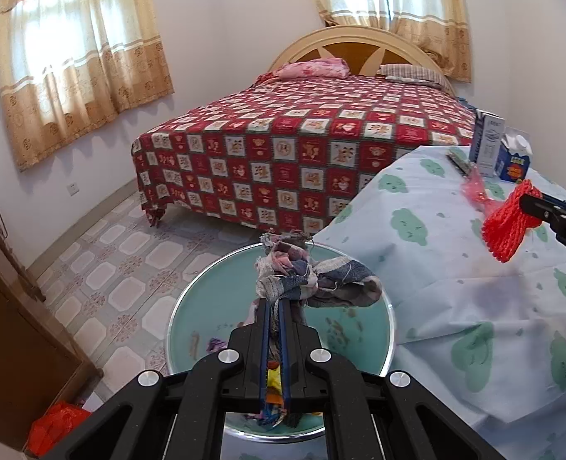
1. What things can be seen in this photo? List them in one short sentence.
There is a bed with pillows, curtained windows, a tiled floor, a round green container, a covered table with boxes on it, red items, bundled cloth and black grippers.
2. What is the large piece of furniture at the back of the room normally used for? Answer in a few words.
Sleeping or resting on
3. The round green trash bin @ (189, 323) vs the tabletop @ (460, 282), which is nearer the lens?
The tabletop
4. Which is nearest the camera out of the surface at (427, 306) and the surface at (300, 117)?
The surface at (427, 306)
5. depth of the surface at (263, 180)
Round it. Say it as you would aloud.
Ninety-three centimetres
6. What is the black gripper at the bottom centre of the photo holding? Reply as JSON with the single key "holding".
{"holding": "a bundle of multicoloured cloth"}
